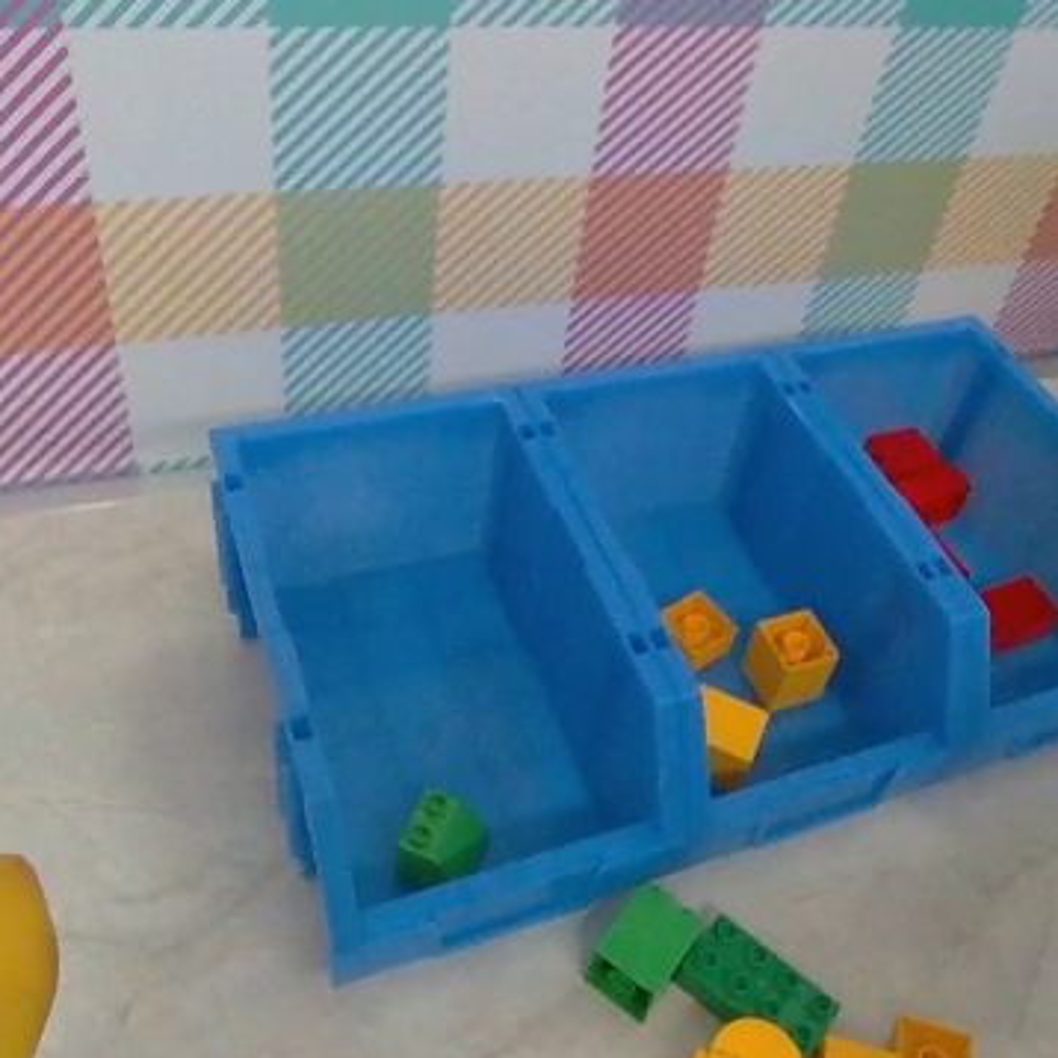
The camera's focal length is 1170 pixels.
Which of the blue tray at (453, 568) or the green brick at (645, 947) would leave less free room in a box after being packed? the blue tray
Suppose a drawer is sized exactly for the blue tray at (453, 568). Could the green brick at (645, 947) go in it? yes
